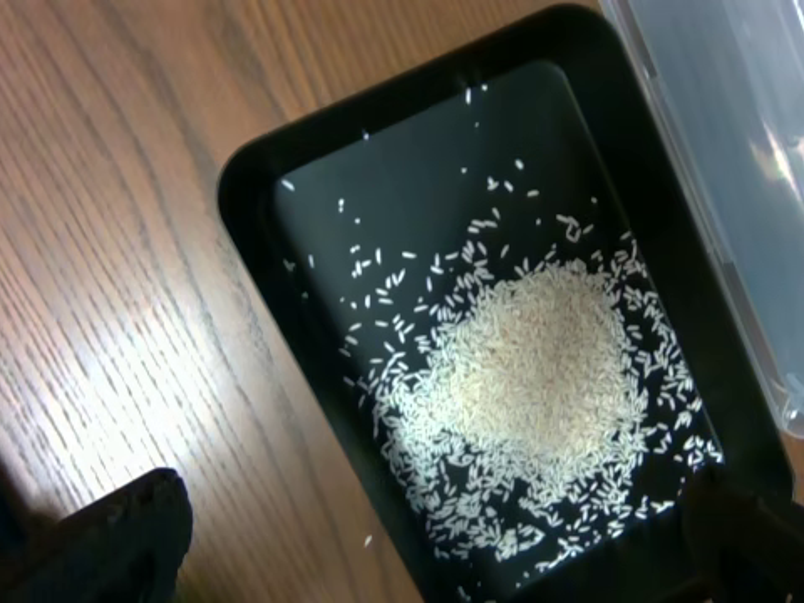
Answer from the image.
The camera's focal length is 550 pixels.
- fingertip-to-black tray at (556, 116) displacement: 61 millimeters right, 37 millimeters up, 211 millimeters forward.
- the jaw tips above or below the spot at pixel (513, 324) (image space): Below.
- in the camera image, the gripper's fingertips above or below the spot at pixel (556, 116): Below.
